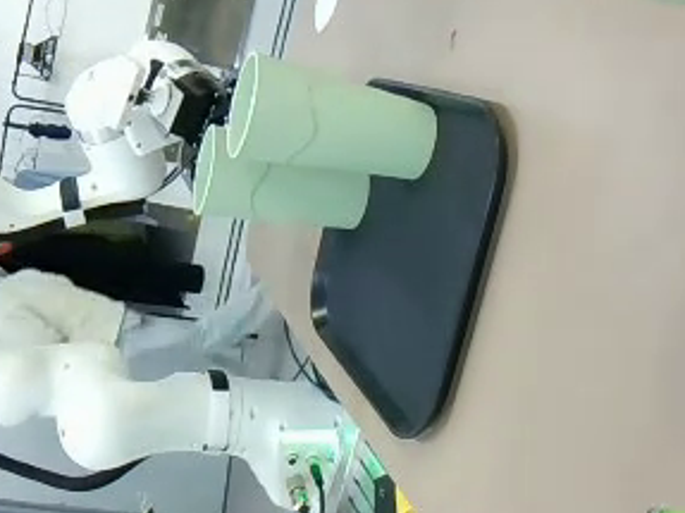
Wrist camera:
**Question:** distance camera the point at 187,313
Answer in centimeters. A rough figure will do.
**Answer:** About 464 centimeters.

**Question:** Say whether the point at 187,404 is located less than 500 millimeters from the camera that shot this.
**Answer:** no

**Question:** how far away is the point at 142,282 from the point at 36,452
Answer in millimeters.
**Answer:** Straight line: 1120 millimeters.

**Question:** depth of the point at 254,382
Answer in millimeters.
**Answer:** Roughly 1186 millimeters.

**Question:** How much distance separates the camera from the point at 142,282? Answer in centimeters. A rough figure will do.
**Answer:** I'd estimate 453 centimeters.

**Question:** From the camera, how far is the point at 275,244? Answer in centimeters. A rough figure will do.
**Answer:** Looks like 114 centimeters.

